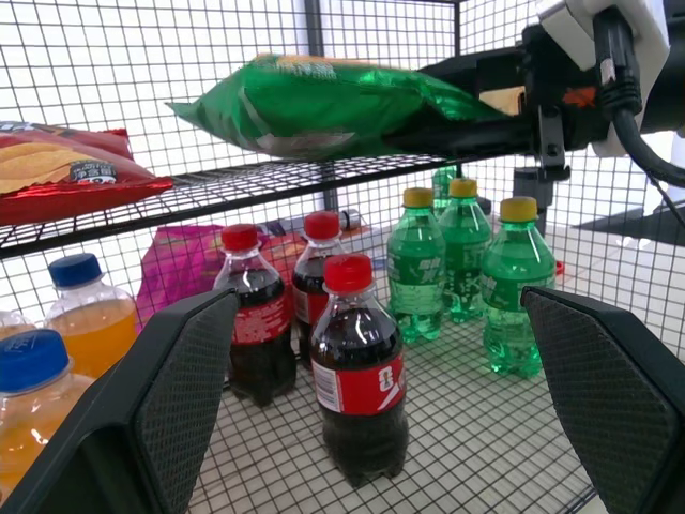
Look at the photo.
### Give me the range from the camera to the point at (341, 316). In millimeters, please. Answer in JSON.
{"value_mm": 263}

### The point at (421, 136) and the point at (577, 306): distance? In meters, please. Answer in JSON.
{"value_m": 0.142}

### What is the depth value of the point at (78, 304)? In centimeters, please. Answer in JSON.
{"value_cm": 28.2}

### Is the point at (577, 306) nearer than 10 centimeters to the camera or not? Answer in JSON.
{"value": true}

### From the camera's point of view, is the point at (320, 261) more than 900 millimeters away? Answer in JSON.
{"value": false}

